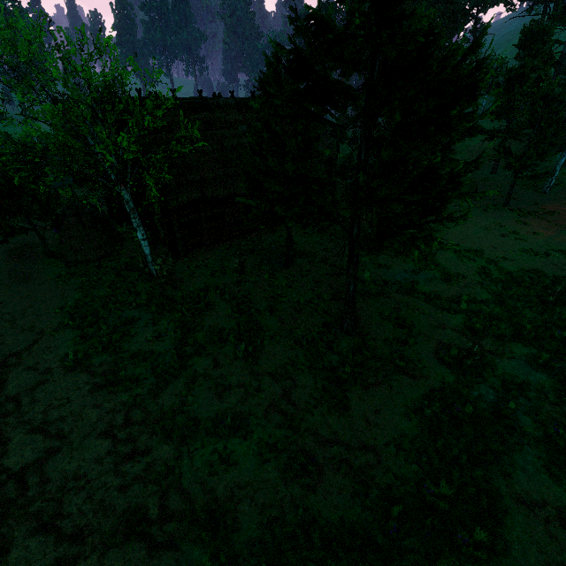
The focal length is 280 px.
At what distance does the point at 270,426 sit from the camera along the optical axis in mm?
7789

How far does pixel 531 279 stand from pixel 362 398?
12731 millimetres

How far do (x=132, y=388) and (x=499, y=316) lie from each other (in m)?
13.9

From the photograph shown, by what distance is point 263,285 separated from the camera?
1387cm

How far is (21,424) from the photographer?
331 inches

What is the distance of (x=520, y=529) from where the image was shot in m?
5.65

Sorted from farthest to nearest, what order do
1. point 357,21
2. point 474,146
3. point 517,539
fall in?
point 474,146 > point 517,539 > point 357,21

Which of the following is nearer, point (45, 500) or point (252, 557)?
point (252, 557)

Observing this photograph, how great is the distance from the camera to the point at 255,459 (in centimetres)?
712

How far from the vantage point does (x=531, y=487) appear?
6227 millimetres

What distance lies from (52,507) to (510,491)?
34.1 feet

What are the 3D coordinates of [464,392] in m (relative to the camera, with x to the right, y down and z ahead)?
(5.25, 3.15, 8.17)

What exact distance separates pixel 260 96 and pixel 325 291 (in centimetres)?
886

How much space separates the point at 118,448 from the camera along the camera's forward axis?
303 inches

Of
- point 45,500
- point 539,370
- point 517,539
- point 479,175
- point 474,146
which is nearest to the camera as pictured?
point 517,539

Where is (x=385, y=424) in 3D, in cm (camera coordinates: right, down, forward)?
(271, 377, 752)

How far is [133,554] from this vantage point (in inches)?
226

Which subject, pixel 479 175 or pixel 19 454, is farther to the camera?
pixel 479 175

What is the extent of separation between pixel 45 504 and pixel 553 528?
435 inches

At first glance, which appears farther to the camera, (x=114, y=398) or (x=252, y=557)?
(x=114, y=398)

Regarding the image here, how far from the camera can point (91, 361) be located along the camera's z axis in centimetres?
1030

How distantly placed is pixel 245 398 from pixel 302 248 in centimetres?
1121

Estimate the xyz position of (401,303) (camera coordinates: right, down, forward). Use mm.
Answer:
(4830, 844, 11492)
